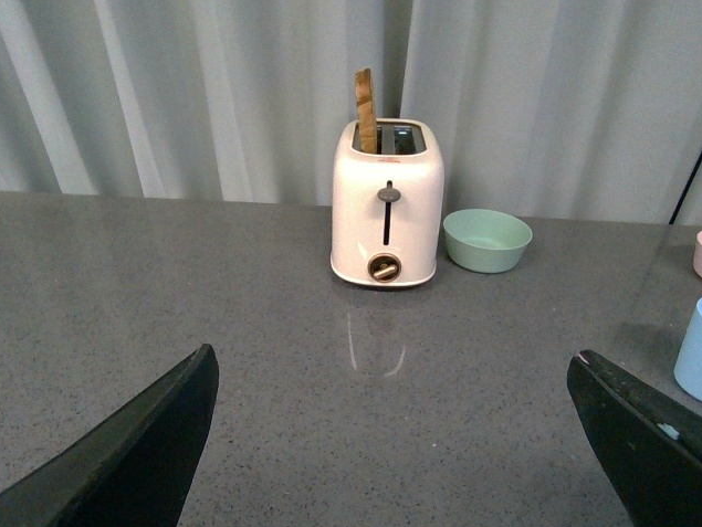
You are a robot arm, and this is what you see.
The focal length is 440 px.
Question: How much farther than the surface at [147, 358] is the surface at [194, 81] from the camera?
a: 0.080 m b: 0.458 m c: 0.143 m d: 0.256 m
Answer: d

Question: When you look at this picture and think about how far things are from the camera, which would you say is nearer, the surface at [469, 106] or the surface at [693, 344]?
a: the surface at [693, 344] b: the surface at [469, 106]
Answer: a

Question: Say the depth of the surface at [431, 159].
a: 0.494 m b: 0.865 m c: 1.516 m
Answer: a

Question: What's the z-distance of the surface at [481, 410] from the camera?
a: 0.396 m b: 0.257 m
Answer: a

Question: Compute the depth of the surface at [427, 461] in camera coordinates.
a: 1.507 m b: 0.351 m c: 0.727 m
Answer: b

